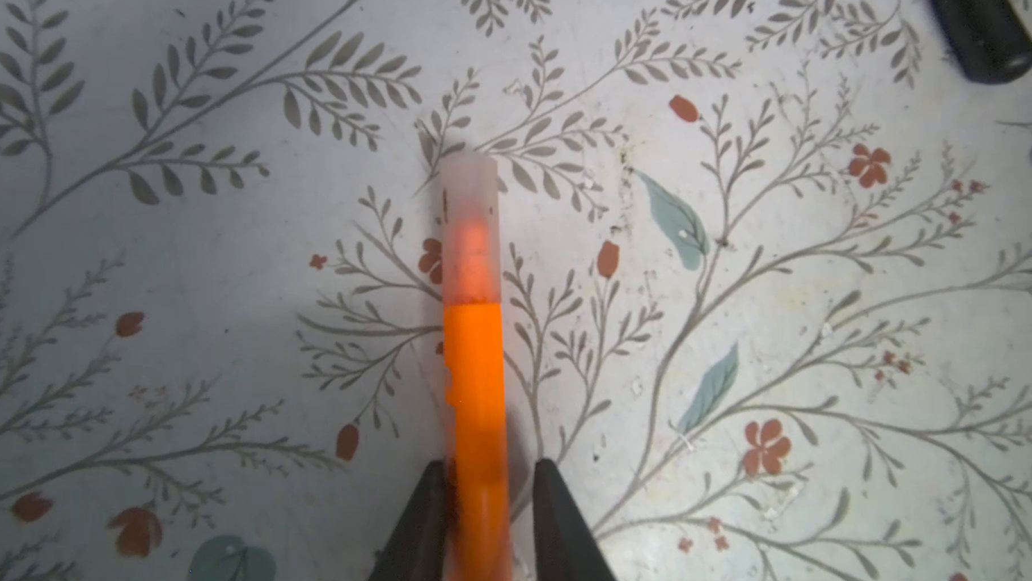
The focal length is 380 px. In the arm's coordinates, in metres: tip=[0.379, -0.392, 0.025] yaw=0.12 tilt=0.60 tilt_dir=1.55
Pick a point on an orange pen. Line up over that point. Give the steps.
Orange pen: at (470, 480)
Spot straight below the gripper: (485, 484)
Error right in the picture ≈ -0.004 m
Error up in the picture ≈ 0.002 m
Picture right, in the arm's axes = (cos(yaw), sin(yaw)) = (cos(0.12), sin(0.12)) = (0.993, 0.120)
Picture up, in the arm's axes = (-sin(yaw), cos(yaw)) = (-0.120, 0.993)
Move = error right × picture right + error up × picture up = -0.004 × (0.993, 0.120) + 0.002 × (-0.120, 0.993) = (-0.004, 0.002) m
Target = tip + move = (0.379, -0.392) + (-0.004, 0.002) = (0.375, -0.390) m
Distance to move = √((-0.004)² + 0.002²) = 0.004 m
Already lined up (within 0.02 m)? 0.004 < 0.02, so yes
